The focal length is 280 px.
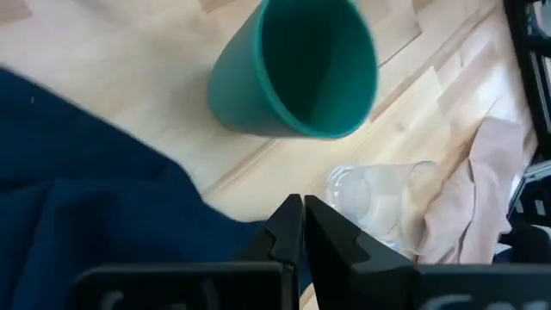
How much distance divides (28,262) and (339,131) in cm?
15.8

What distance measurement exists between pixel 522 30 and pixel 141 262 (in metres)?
0.69

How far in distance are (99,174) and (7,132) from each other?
0.148 feet

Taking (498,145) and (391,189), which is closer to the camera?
(391,189)

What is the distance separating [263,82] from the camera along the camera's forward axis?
114mm

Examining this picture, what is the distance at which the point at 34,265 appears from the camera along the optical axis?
0.417 feet

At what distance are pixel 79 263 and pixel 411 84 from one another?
1.182 feet

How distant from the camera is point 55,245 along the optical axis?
13.4cm

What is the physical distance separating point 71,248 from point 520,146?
0.57m

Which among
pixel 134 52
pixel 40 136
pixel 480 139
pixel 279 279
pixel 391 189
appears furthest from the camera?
pixel 480 139

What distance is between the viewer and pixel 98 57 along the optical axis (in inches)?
6.62

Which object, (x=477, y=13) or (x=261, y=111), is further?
(x=477, y=13)

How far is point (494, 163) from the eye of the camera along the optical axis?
40.7 centimetres

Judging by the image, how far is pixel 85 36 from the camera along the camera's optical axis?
0.540 feet

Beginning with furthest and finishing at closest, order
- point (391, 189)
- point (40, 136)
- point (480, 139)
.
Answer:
point (480, 139)
point (391, 189)
point (40, 136)

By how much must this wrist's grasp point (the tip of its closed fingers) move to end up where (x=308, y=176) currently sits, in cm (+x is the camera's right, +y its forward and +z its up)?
(1.8, 14.4, 0.2)

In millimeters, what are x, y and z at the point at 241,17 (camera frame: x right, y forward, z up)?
(-29, 218, 110)

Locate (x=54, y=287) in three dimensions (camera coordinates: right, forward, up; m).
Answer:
(-0.106, 0.131, -0.061)

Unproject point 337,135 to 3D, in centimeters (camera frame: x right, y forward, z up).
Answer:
(2.9, 13.5, 1.1)

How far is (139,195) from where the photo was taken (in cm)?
16.2

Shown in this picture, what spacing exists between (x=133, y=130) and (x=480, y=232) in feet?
1.40

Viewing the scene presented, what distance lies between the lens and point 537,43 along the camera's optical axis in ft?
1.65

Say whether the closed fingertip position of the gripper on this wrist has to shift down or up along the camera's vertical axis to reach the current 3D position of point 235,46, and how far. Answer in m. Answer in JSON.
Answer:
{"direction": "up", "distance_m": 0.073}

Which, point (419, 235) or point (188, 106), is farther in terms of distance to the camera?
point (419, 235)

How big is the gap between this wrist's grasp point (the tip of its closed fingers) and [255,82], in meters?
0.06

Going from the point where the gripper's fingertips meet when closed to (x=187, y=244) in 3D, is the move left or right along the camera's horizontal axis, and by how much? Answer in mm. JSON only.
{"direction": "left", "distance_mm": 64}

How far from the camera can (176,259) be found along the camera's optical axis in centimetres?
16.4
